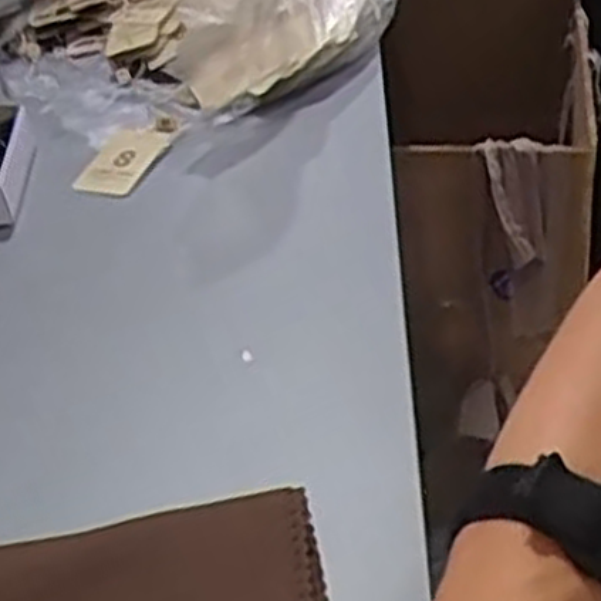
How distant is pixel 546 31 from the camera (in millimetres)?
1381

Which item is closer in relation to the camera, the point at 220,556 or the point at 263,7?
the point at 220,556

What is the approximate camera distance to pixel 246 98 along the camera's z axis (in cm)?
68.2

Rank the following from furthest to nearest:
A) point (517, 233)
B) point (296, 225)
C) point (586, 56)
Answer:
point (586, 56) > point (517, 233) > point (296, 225)

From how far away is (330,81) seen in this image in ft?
2.307

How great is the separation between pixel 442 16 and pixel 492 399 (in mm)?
472

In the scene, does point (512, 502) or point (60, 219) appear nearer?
point (512, 502)

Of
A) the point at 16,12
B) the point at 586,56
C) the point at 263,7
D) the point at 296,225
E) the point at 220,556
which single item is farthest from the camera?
the point at 586,56

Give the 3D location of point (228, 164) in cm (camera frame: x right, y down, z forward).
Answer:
(-4.4, -8.4, 65.3)

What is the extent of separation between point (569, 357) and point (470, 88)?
3.456ft

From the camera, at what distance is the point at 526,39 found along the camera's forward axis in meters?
1.364

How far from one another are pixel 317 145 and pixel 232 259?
0.107m

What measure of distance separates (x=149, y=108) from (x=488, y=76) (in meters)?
0.755

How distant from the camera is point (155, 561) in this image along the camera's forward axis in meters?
0.398

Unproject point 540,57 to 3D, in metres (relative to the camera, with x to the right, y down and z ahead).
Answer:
(0.318, -0.321, 1.400)

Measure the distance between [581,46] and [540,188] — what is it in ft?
0.790

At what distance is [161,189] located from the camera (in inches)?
24.97

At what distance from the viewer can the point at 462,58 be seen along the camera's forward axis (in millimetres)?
1317

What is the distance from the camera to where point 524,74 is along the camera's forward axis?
4.596ft

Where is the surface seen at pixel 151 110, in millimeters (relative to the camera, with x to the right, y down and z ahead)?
(-98, -125, 703)

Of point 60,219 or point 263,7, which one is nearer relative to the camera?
point 60,219

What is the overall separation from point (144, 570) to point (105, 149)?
33.5cm

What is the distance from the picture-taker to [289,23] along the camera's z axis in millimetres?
697
